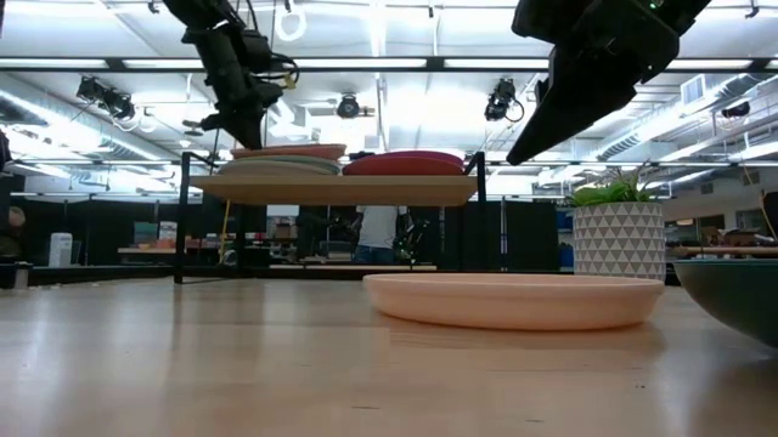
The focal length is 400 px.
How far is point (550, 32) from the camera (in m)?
0.319
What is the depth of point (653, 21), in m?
0.214
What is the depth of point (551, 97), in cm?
28.1
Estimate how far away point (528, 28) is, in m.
0.327
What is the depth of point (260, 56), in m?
0.719
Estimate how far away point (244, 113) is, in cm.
65.0
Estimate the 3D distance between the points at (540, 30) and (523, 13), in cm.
2.6
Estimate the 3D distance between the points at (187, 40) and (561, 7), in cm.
57.5
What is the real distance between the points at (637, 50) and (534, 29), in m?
0.127
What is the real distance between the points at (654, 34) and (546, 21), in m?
0.106
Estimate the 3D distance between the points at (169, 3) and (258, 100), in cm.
20.1
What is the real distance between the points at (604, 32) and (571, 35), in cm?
10.1
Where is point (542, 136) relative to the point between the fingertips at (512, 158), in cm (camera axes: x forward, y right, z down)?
-3.4, 1.2, -1.1
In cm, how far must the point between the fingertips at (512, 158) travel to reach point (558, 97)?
5.9
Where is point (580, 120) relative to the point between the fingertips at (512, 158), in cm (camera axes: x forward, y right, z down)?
-4.7, 3.3, -1.9
